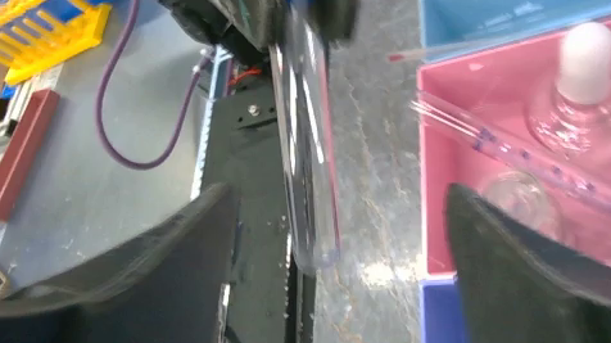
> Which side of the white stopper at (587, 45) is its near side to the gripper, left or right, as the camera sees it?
Left.
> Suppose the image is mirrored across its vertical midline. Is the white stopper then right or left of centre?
Left.
